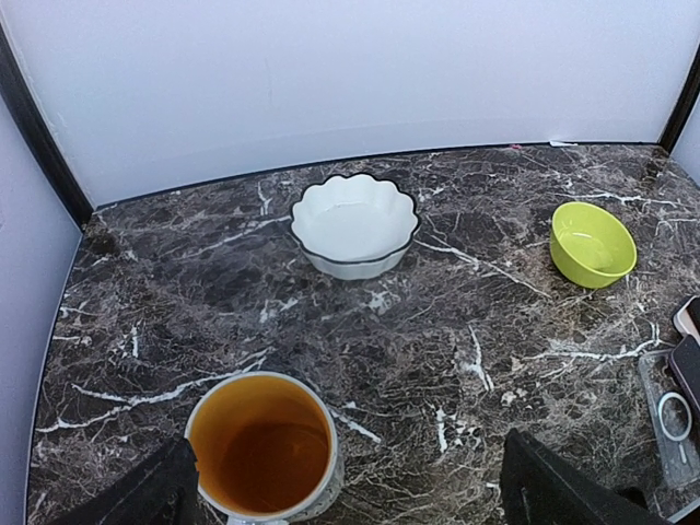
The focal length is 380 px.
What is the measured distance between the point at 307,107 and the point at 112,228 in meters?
0.332

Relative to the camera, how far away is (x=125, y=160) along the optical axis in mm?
491

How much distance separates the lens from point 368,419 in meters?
0.304

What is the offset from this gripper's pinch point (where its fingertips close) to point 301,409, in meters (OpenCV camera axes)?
(-0.029, 0.044, 0.146)

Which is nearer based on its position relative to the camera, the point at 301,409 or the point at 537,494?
the point at 537,494

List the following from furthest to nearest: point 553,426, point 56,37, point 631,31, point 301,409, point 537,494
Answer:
point 631,31 → point 56,37 → point 553,426 → point 301,409 → point 537,494

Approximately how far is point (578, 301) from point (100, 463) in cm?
52.7

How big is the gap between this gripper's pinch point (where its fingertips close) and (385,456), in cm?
22.0

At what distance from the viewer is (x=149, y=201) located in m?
0.509

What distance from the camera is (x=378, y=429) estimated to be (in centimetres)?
29.8

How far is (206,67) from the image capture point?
1.368 feet

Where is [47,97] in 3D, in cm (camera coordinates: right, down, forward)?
(-41.6, -23.6, 38.2)

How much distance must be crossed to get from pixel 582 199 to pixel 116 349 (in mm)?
641

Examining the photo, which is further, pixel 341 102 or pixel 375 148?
pixel 375 148

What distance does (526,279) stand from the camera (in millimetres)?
387

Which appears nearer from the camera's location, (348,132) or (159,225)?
(159,225)

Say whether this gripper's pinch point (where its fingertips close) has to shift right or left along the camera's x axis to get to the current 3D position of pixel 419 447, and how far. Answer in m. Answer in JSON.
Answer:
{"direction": "right", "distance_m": 0.063}

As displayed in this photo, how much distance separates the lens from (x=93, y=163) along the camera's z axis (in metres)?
0.480

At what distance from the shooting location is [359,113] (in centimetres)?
50.7

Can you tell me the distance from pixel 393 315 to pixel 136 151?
433mm

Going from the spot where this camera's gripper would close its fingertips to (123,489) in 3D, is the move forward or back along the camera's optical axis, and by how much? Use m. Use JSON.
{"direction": "back", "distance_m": 0.031}

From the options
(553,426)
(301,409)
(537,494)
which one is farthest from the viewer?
(553,426)

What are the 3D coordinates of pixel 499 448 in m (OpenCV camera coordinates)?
(0.136, 0.159, 0.277)

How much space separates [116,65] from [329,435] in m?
0.494

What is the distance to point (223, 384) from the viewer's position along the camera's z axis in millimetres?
207

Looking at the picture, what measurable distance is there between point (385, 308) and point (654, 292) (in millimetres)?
354

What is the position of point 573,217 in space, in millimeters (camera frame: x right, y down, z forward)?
(283, -57, 394)
